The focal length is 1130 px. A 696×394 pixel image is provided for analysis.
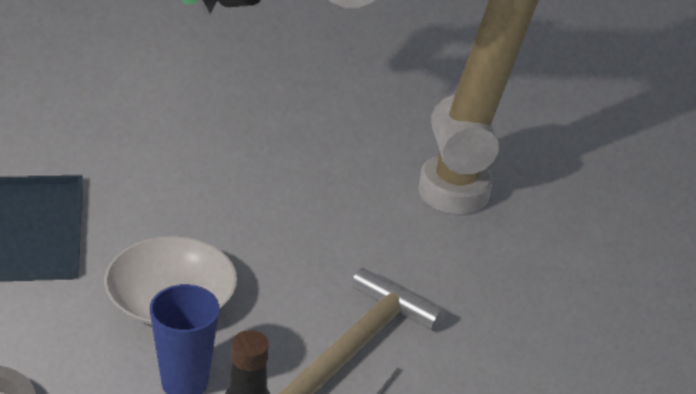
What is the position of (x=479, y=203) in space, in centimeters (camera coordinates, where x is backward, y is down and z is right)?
(-146.1, 0.8, 17.0)

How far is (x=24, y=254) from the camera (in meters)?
1.325

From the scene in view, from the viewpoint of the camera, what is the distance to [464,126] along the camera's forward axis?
4.571ft

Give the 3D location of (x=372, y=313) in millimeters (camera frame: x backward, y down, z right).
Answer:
(-1265, 130, 28)

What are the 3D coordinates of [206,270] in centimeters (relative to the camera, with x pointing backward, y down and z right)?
(-131.7, 8.5, -16.5)

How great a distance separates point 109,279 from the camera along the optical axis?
1266 mm

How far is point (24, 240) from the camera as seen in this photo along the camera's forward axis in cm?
134.6

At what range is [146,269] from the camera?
1.313m

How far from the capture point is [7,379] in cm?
114.2

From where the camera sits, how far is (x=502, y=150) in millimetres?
1590

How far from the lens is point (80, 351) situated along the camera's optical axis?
121.4 centimetres

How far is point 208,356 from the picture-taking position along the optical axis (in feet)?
3.765
